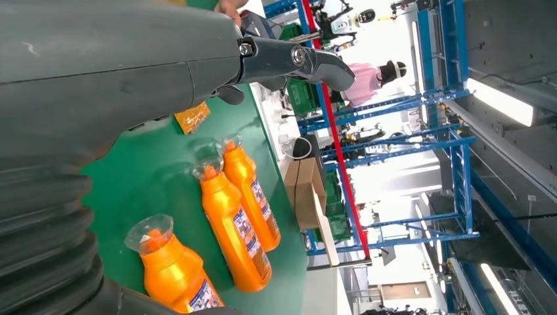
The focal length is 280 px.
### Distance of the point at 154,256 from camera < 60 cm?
yes

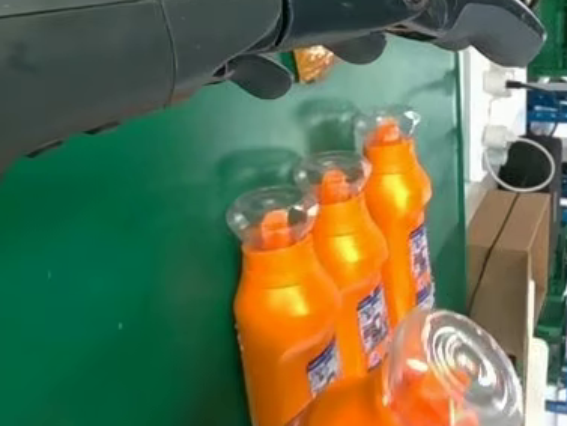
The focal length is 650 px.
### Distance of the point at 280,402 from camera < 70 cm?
yes

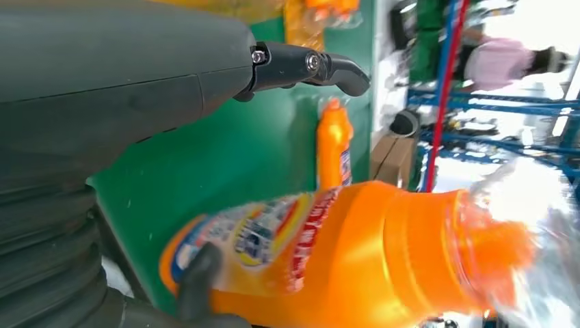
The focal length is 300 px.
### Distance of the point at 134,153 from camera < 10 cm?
no

